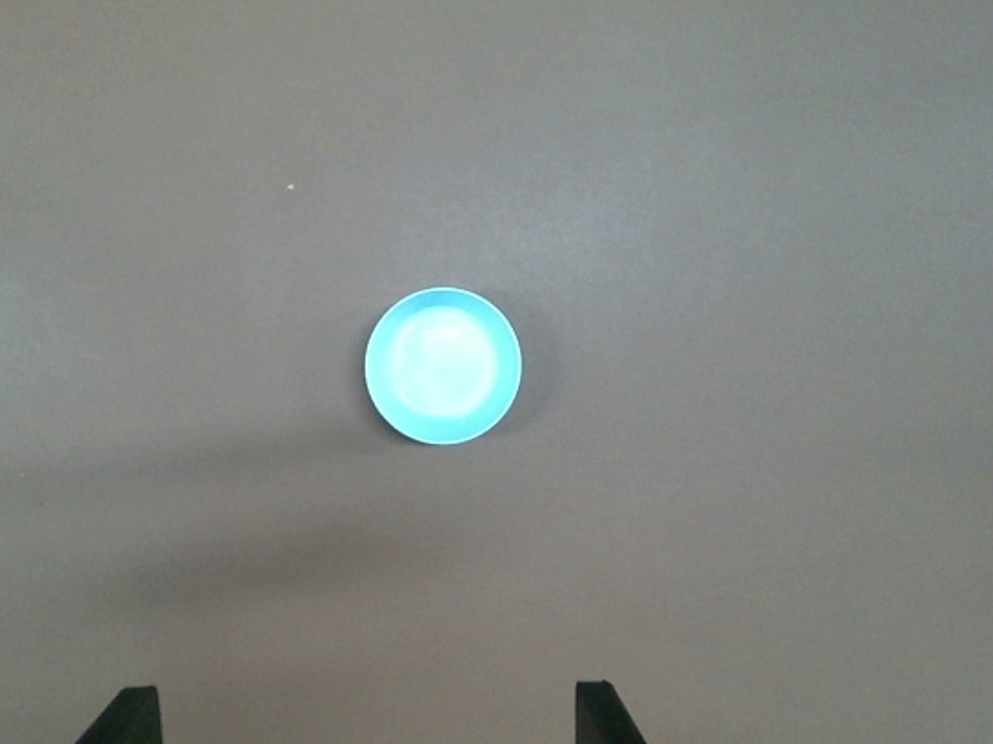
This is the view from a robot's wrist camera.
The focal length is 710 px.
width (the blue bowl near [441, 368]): 4.8 in
